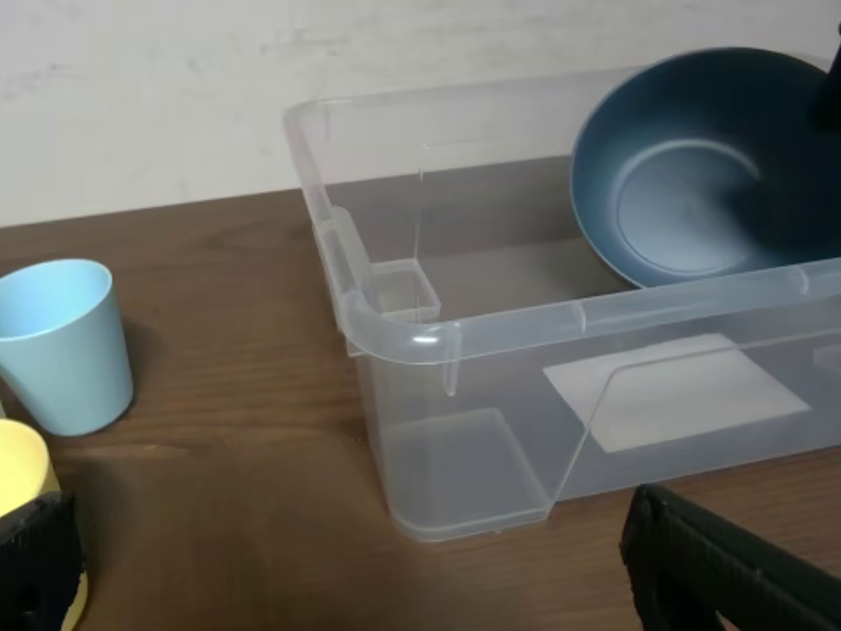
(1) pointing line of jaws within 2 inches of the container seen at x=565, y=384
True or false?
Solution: false
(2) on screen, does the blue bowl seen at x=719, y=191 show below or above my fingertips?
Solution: above
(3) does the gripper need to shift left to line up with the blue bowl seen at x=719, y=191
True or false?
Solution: false
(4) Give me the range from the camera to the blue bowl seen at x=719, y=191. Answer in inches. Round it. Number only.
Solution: 15
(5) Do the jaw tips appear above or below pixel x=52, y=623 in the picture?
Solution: above
